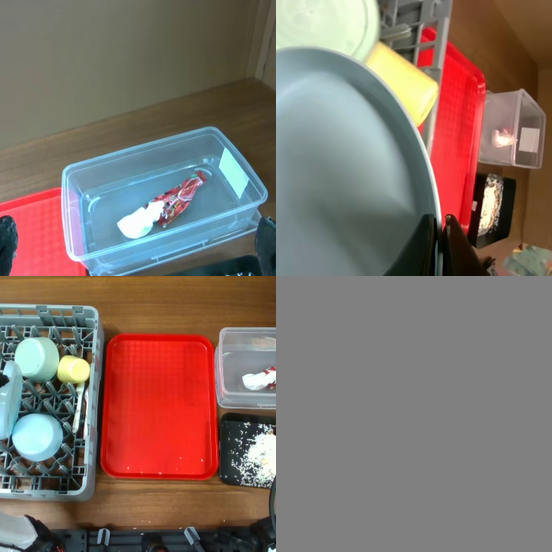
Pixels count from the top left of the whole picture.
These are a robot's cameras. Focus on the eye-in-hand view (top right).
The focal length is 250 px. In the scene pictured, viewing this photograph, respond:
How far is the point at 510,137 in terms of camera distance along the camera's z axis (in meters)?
0.548

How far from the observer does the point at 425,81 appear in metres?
0.254

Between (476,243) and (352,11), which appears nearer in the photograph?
(352,11)

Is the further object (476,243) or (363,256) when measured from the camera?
(476,243)

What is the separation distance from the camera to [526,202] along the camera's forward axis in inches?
41.76

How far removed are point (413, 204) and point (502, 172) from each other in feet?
2.469

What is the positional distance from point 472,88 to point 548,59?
1.925ft

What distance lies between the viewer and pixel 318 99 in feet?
0.355

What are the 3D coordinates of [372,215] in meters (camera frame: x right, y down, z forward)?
(-0.016, 0.031, 0.101)

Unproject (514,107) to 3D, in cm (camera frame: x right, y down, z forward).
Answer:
(23.3, -7.0, 55.2)

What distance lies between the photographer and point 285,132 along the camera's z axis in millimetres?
115

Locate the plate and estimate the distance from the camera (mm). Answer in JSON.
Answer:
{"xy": [303, 169], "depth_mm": 113}

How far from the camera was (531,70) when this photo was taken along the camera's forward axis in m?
0.960

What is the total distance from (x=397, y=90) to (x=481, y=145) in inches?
16.00

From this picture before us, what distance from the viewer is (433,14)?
316mm

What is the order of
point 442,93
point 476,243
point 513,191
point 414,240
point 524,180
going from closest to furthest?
point 414,240, point 442,93, point 476,243, point 513,191, point 524,180

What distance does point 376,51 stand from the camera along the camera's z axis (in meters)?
0.248

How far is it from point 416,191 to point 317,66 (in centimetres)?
6.4
